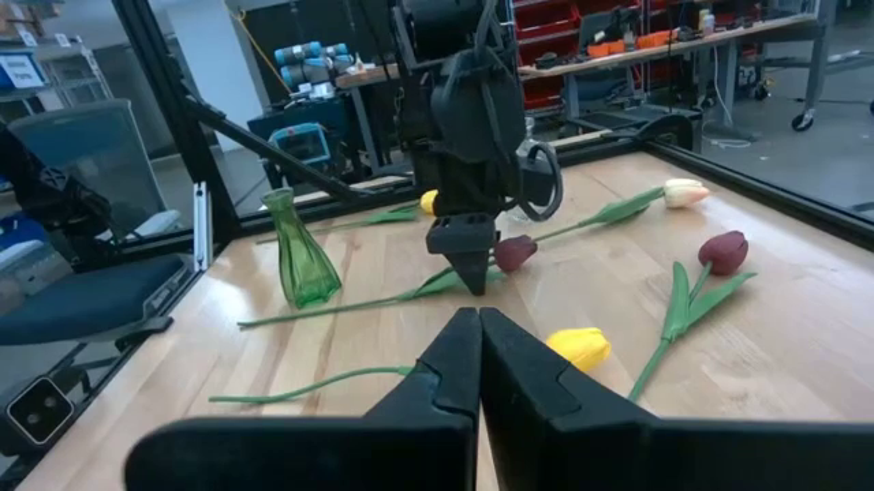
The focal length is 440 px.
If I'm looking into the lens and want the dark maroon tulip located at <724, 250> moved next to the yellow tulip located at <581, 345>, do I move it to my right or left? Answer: right
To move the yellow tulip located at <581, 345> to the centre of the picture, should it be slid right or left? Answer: left
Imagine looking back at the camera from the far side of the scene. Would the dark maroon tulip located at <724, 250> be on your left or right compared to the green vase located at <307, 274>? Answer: left
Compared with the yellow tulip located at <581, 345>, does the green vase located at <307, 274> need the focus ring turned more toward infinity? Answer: yes
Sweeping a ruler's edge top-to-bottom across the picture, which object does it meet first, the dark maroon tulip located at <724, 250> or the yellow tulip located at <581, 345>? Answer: the dark maroon tulip
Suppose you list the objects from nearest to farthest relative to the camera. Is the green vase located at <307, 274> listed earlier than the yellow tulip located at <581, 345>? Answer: no
